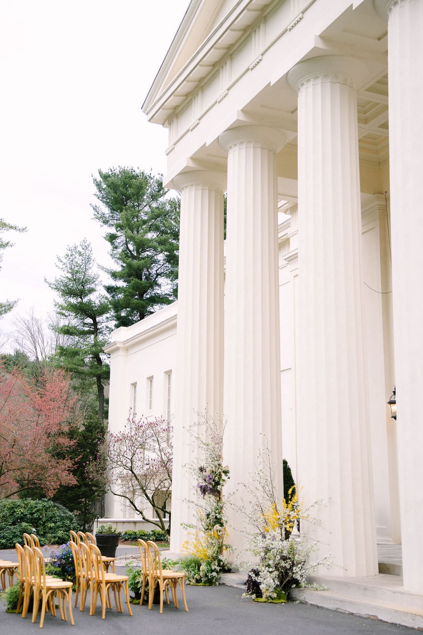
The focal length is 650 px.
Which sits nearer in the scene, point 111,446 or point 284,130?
point 284,130

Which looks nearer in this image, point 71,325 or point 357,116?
point 357,116

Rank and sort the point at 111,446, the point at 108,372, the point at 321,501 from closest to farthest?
the point at 321,501
the point at 111,446
the point at 108,372

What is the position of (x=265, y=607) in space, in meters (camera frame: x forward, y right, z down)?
(9.33, 0.77, 4.16)

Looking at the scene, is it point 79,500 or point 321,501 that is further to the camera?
point 79,500

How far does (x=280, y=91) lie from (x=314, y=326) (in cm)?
508

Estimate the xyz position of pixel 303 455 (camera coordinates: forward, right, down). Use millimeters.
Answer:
(10695, 1518, 2272)

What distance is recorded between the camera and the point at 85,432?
1248 inches

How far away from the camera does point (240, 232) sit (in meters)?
13.6

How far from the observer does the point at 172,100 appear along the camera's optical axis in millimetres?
16578

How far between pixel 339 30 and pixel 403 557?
833 centimetres

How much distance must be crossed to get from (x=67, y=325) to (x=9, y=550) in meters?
25.9

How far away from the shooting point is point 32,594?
31.6ft

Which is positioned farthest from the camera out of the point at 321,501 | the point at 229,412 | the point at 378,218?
the point at 378,218

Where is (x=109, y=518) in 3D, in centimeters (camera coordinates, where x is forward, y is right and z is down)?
(3191, -500, 984)

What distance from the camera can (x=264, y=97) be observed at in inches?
519

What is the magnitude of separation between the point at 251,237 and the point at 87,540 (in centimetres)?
677

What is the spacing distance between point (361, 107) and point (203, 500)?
9530 mm

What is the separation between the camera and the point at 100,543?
17438 mm

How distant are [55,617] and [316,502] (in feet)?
13.6

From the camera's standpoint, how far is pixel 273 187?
554 inches

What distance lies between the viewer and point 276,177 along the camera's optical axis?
14203mm

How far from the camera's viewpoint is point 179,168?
16.3m
